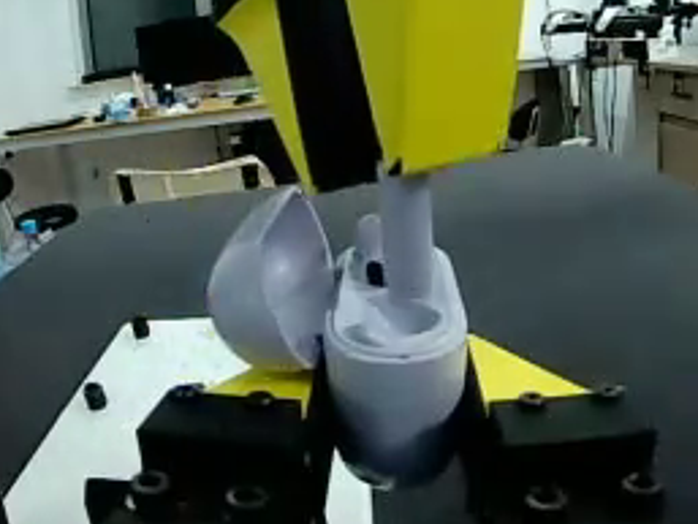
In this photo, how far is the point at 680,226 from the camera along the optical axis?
398mm

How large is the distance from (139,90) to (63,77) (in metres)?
0.935

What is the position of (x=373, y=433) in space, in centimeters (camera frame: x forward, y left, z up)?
(9.9, -0.4, -3.1)

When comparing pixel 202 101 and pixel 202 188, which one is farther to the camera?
pixel 202 101

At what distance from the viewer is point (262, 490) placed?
3.05 inches

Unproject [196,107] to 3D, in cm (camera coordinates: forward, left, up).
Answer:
(224.3, 63.5, 61.6)

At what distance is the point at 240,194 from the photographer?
0.709 meters

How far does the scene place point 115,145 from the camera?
2.617 metres

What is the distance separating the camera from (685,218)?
411 mm

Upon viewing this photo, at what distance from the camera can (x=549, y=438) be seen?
3.06 inches

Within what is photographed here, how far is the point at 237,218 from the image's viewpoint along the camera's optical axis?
60.2 cm

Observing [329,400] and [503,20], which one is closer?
[503,20]

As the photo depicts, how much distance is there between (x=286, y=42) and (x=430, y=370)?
0.059 meters

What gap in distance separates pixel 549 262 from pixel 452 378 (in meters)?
0.322

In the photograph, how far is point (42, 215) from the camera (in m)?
2.170

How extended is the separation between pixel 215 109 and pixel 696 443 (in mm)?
2173

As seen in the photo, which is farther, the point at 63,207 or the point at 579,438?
the point at 63,207

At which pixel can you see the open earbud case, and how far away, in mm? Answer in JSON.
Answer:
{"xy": [392, 384], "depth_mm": 93}
